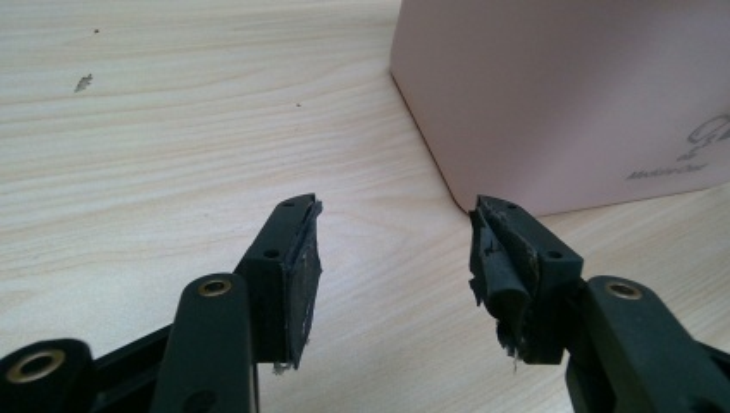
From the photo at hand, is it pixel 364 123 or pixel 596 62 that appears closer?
pixel 596 62

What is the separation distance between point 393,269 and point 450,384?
0.173 ft

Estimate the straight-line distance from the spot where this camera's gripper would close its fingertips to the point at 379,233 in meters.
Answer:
0.07

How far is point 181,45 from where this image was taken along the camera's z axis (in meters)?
0.24

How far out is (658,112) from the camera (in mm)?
145

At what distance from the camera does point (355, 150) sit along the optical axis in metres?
0.21

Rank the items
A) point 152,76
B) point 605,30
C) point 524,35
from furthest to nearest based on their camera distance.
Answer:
point 152,76
point 524,35
point 605,30

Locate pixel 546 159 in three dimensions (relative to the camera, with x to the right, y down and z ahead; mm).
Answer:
(75, -20, 153)

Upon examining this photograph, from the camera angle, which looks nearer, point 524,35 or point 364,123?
point 524,35

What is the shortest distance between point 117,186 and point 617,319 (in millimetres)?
194

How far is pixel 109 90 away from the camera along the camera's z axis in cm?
20.6

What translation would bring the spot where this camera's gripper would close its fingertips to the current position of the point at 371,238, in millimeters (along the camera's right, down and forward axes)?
(-7, 8, 66)

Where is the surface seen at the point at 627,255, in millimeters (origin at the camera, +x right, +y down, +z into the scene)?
(141, 26, 199)

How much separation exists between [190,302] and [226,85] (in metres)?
0.19

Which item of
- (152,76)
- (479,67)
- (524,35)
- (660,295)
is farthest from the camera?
(152,76)

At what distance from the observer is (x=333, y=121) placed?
0.730 feet

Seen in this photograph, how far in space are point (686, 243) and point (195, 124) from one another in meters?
0.28

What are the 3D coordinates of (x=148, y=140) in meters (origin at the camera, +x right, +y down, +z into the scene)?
(-0.111, -0.034, 0.191)

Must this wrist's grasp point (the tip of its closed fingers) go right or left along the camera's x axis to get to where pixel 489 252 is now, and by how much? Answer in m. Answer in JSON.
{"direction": "right", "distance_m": 0.021}

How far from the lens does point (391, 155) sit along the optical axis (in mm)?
214

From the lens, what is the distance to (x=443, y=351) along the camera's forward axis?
6.06 inches

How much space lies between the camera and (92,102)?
7.84 inches

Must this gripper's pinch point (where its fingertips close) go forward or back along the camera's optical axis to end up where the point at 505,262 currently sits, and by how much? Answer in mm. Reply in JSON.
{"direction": "back", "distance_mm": 28}

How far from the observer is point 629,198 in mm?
217

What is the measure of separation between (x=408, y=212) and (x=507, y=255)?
107 millimetres

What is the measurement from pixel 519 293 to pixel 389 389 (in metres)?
0.09

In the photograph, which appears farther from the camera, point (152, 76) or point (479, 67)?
point (152, 76)
